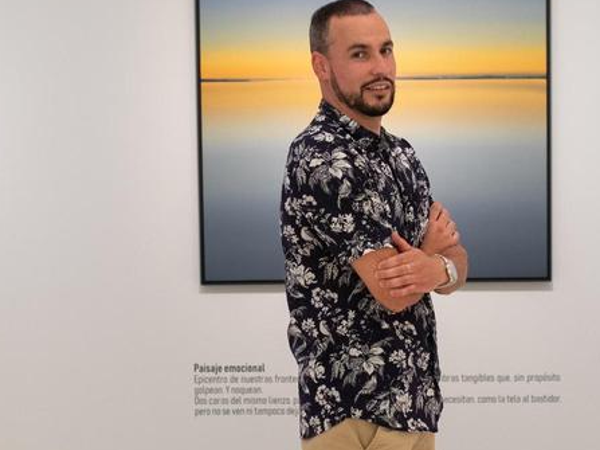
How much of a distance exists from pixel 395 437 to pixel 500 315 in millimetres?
2508

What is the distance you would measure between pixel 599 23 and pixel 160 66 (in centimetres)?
174

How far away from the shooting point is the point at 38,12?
6.07 m

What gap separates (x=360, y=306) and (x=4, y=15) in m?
3.01

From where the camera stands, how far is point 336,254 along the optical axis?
3.53 meters

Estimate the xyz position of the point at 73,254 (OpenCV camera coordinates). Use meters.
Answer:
(-0.90, 0.12, 6.08)

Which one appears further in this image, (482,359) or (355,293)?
(482,359)

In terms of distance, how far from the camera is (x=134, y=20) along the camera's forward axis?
6.05m

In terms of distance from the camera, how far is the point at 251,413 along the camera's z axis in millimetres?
6022

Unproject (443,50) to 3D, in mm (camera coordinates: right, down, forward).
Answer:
(562, -680, 5912)

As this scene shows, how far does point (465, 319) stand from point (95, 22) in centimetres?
188

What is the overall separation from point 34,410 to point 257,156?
136 cm

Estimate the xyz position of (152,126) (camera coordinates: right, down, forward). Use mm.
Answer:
(-583, -387, 6056)

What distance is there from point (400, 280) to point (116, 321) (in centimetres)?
286

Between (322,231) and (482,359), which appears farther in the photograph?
(482,359)

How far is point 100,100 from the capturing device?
607cm

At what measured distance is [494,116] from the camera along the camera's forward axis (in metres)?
5.90

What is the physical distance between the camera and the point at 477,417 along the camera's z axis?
5972 mm

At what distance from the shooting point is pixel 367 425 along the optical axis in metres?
3.55

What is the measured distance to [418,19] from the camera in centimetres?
592

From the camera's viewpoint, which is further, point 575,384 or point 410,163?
point 575,384
